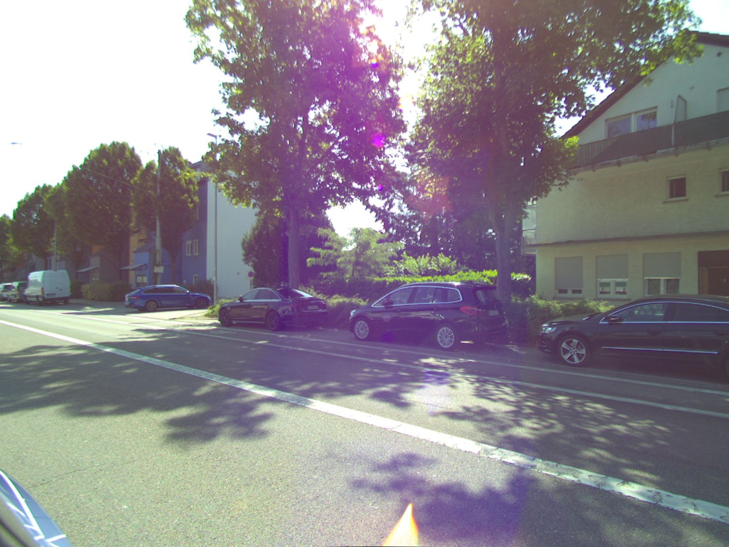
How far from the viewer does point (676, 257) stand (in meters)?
16.2

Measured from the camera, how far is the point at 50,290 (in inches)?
1404

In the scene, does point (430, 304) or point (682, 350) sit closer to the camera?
point (682, 350)

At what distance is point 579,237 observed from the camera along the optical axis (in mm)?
18921

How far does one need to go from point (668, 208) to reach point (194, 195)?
29.2 metres

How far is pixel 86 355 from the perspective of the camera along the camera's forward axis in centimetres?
933

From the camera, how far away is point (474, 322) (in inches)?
403

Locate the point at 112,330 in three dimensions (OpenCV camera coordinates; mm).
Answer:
(-8258, 1809, 15227)

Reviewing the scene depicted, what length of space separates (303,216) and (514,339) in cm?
1321

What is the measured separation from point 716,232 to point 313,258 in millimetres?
18814

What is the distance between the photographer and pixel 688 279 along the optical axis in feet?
51.9

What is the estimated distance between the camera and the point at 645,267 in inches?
668

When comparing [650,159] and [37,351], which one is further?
[650,159]

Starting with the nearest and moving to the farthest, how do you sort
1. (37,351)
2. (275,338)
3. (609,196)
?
(37,351), (275,338), (609,196)

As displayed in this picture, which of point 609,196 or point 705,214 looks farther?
point 609,196

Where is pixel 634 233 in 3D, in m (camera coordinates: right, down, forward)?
(10.46, -1.49, 17.24)

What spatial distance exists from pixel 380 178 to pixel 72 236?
33162mm

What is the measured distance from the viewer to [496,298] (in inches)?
440

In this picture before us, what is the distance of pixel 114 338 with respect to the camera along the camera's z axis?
12.6m

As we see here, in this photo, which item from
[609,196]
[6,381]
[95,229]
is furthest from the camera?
[95,229]

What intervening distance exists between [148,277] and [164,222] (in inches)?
258

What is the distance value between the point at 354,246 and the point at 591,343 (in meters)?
16.6

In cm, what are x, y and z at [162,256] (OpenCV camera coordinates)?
(-1606, -132, 3682)
